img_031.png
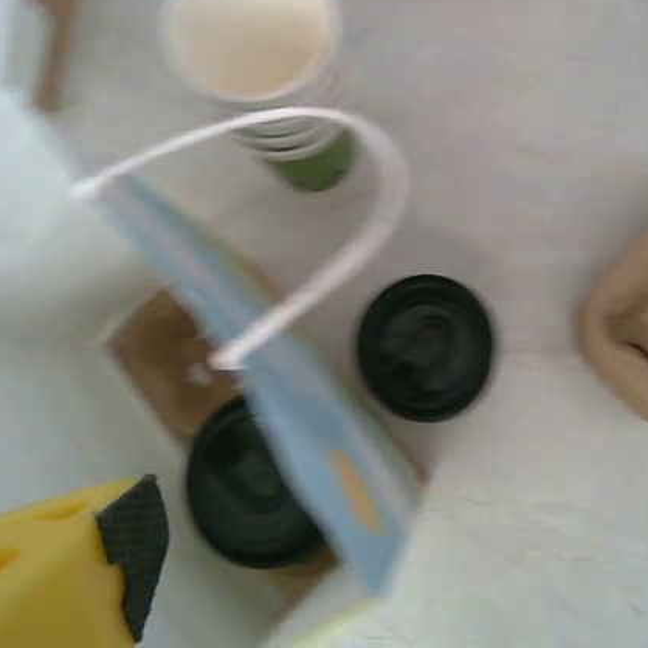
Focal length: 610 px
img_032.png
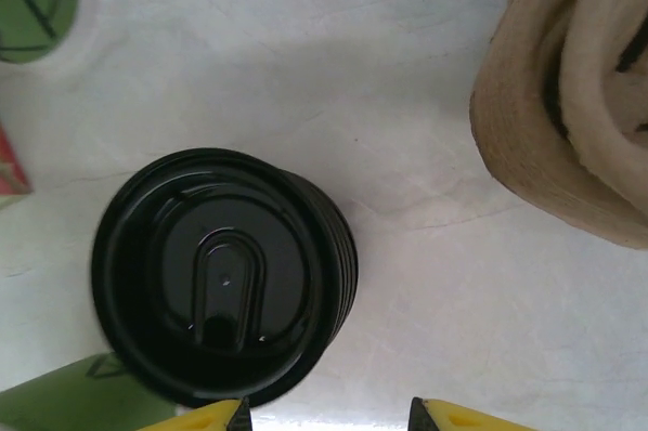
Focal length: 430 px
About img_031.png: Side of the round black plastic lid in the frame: right.
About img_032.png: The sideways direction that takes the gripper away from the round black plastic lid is right.
